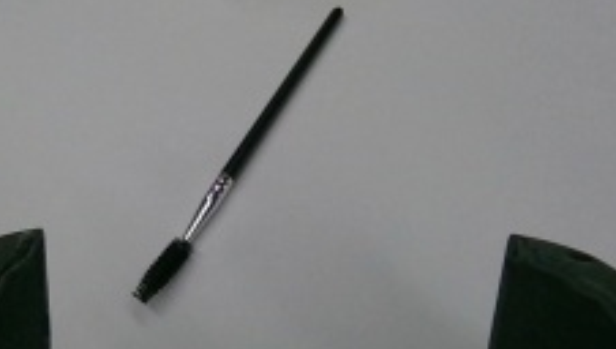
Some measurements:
Q: Is the point at 181,113 or the point at 121,293 the nearer one?
A: The point at 121,293.
Q: Which is the closer of the two, the point at 192,85 or the point at 369,9?
A: The point at 192,85.
Q: What's the spatial distance between the point at 369,9 and the point at 121,293, in inches?
A: 7 inches.
